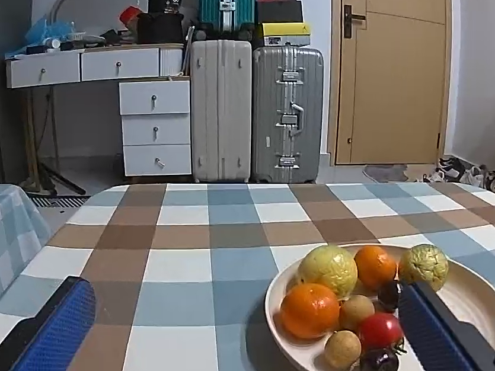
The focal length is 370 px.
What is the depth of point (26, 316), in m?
0.28
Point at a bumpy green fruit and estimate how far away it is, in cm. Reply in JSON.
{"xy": [422, 265], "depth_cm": 30.5}
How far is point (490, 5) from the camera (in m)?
2.14
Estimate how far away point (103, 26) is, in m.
2.17
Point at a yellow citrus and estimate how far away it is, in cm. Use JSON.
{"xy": [327, 270], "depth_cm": 30.4}
